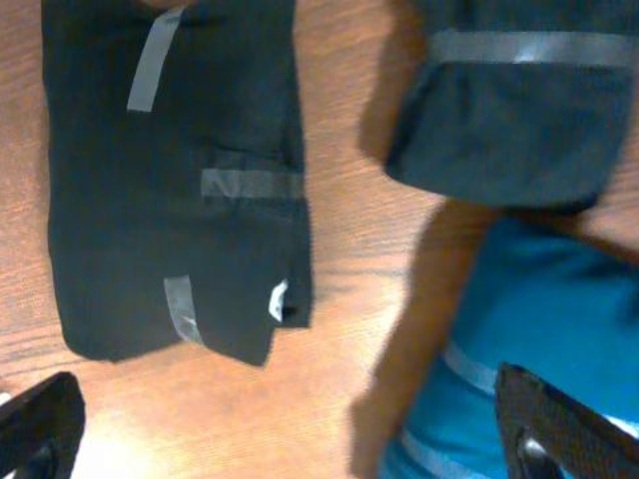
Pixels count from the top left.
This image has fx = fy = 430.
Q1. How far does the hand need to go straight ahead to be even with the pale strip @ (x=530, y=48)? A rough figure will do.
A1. About 6 inches.

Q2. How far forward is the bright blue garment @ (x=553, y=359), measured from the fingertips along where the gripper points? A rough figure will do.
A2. 3 inches more.

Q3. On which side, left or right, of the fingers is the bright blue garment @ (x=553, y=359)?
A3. That's right.

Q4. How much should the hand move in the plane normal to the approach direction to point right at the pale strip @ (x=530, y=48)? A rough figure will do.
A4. It's 5 inches to the right and 3 inches up.

